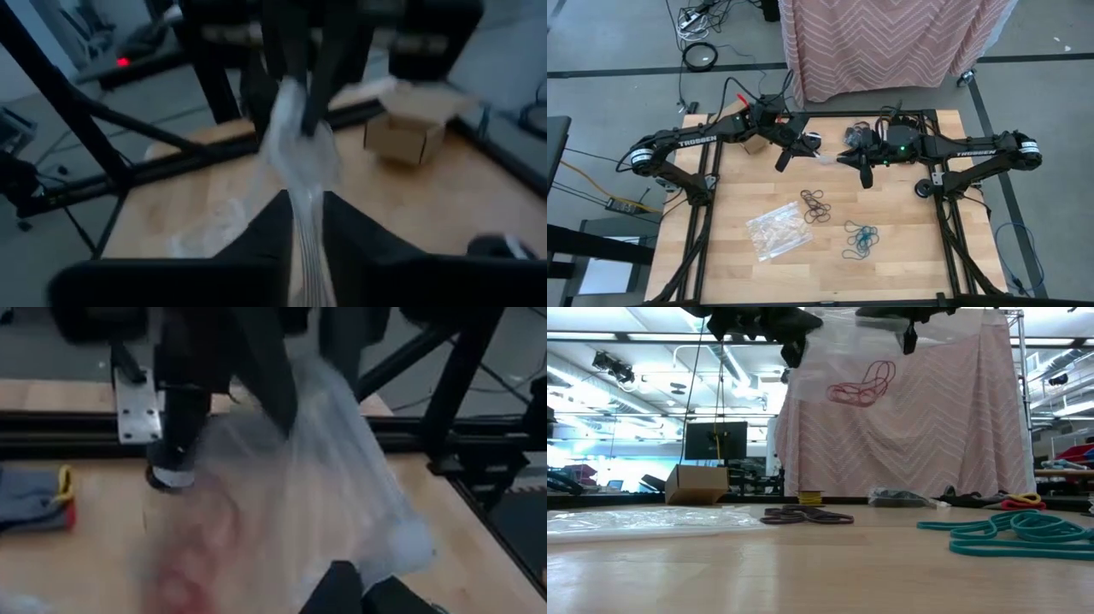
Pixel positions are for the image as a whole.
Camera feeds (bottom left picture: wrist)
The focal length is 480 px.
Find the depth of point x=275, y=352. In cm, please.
15.2 cm.

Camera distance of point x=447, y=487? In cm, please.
That's 66.2 cm.

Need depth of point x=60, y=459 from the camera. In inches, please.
It's 22.4 in away.

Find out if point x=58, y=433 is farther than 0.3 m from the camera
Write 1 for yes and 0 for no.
1

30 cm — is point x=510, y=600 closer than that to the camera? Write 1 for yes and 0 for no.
0

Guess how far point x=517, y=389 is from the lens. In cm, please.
284.2 cm.

